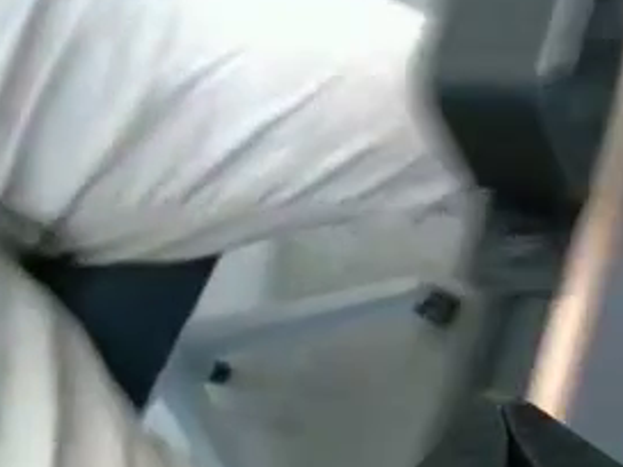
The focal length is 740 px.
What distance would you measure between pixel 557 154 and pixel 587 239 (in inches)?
1.20

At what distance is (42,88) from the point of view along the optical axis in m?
0.35

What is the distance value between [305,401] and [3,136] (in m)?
0.62

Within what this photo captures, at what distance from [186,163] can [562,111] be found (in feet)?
0.80

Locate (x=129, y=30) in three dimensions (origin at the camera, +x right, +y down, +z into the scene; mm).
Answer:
(-77, -88, 353)

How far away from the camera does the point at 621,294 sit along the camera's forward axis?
15.3 centimetres

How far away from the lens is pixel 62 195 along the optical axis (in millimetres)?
355

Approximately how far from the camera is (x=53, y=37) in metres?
0.35

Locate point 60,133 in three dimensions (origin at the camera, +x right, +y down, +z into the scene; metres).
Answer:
(-0.107, -0.042, 0.353)

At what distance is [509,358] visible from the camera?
0.516 ft

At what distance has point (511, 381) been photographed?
15.5cm

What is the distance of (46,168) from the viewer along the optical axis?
0.35 m

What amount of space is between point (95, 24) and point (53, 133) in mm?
51

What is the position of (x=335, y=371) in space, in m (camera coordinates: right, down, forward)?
(0.031, 0.169, 0.902)

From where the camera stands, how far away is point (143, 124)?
351 mm

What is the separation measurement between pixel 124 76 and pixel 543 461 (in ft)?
1.01

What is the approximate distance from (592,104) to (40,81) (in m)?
0.27

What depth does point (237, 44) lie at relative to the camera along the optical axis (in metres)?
0.35
